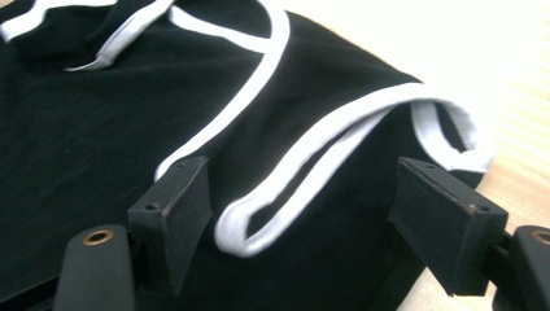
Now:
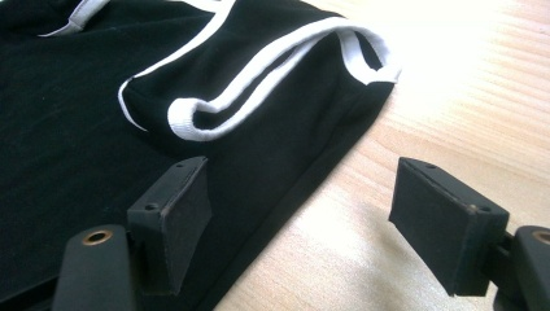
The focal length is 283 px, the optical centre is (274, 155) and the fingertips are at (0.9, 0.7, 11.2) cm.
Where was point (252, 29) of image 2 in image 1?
[309, 83]
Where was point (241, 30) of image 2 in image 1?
[296, 84]
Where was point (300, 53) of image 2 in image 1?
[368, 125]
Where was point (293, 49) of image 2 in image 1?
[362, 121]
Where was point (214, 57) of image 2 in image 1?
[265, 119]
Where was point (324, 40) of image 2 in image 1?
[396, 110]
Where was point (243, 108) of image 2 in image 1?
[298, 193]
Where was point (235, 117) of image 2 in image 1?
[287, 210]
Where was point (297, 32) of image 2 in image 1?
[366, 99]
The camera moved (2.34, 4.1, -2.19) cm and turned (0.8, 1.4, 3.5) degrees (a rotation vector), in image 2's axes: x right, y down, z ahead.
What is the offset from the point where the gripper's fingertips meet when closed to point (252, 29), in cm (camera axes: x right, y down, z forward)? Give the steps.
In image 1: (309, 83)
Lens distortion: small
Without the rotation = (309, 83) rotated by (-0.8, -1.4, -3.5) degrees = (298, 86)
Parallax in y = 86 - 29 = 57 px
Pixels from centre = 86 - 155 = -69 px
Depth = (focal length * move down - pixels from centre * move ahead) / parallax = (283 * 4.1 - (-69) * (-2.19)) / 57 = (1160.3 - 151.11) / 57 = 1009.19 / 57 = 17.7 cm
Right of the camera = (x - centre x) * depth / focal length = (252 - 274) * 17.7 / 283 = -1.4 cm
Down from the camera = (y - centre y) * depth / focal length = (29 - 155) * 17.7 / 283 = -7.9 cm
Offset = (right, down, depth) - fingertips = (-1.4, -7.9, 17.7) - (0.9, 0.7, 11.2) = (-2.3, -8.6, 6.5) cm
Between the fingers? no
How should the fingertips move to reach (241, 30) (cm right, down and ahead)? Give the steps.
In image 1: (296, 84)
Lens distortion: small
Without the rotation = (296, 84) rotated by (-0.8, -1.4, -3.5) degrees = (285, 87)
Parallax in y = 87 - 30 = 57 px
Pixels from centre = 87 - 155 = -68 px
Depth = (focal length * move down - pixels from centre * move ahead) / parallax = (283 * 4.1 - (-68) * (-2.19)) / 57 = (1160.3 - 148.92) / 57 = 1011.38 / 57 = 17.7 cm
Right of the camera = (x - centre x) * depth / focal length = (241 - 274) * 17.7 / 283 = -2.1 cm
Down from the camera = (y - centre y) * depth / focal length = (30 - 155) * 17.7 / 283 = -7.8 cm
Offset = (right, down, depth) - fingertips = (-2.1, -7.8, 17.7) - (0.9, 0.7, 11.2) = (-3.0, -8.5, 6.5) cm
Between the fingers? no
